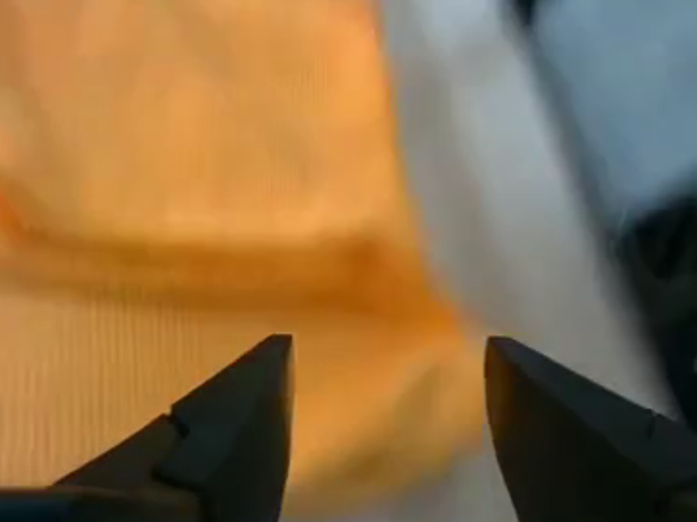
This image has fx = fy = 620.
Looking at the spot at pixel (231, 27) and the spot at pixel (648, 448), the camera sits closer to the spot at pixel (648, 448).
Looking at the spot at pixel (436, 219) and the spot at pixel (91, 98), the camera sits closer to the spot at pixel (91, 98).
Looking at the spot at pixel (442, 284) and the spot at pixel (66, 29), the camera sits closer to the spot at pixel (66, 29).
